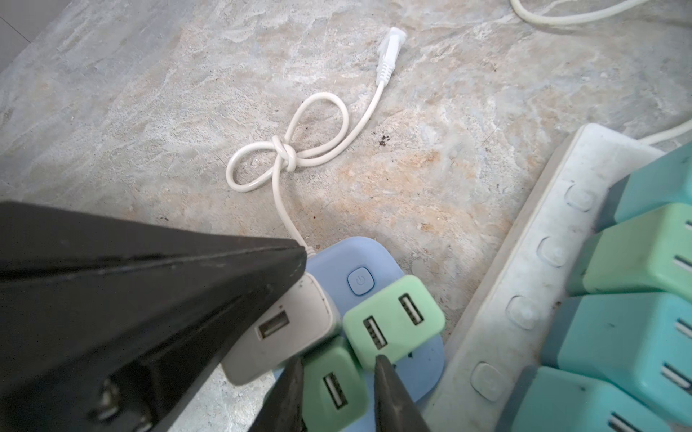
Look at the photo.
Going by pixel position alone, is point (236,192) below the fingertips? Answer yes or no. No.
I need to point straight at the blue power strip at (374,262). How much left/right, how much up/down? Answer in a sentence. The end effector points straight at the blue power strip at (374,262) after shifting 2.0 centimeters right and 1.2 centimeters up.
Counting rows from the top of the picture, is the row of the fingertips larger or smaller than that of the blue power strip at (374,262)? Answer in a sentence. The row number is larger for the fingertips.
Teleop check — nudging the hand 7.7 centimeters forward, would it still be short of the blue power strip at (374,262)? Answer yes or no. No.
